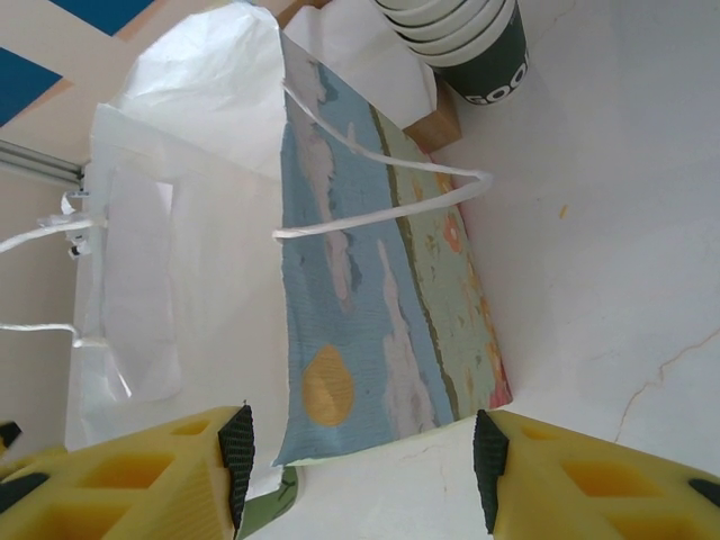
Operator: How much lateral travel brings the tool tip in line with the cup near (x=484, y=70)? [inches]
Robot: 3.6 in right.
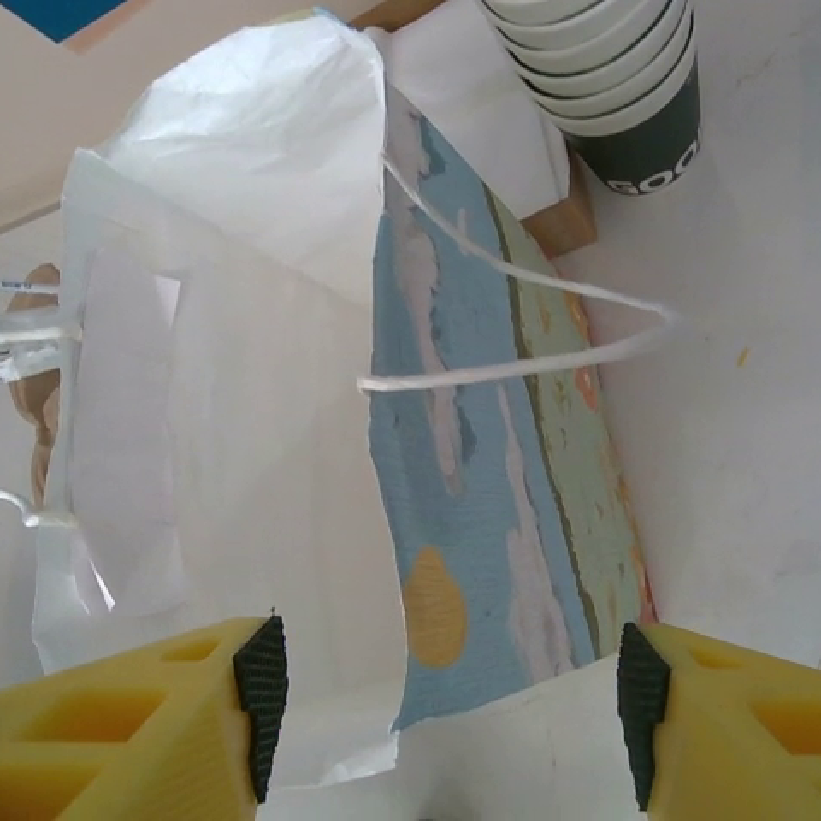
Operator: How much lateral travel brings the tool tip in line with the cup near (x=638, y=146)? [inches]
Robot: 3.9 in right.
